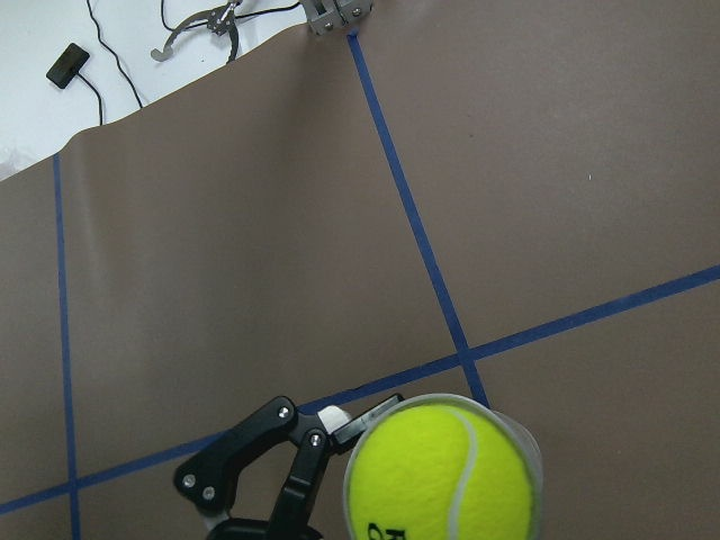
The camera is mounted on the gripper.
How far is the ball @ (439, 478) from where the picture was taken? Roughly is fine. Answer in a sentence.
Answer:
In this image, the depth of the ball @ (439, 478) is roughly 7 in.
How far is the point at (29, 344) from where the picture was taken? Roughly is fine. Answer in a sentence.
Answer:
In this image, the depth of the point at (29, 344) is roughly 23 in.
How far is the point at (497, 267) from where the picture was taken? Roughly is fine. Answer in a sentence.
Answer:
In this image, the depth of the point at (497, 267) is roughly 17 in.
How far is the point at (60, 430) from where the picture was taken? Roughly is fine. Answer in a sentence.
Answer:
In this image, the depth of the point at (60, 430) is roughly 21 in.
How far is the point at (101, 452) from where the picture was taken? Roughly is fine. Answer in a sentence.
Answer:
In this image, the depth of the point at (101, 452) is roughly 20 in.
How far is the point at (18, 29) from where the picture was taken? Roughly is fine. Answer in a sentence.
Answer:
In this image, the depth of the point at (18, 29) is roughly 36 in.
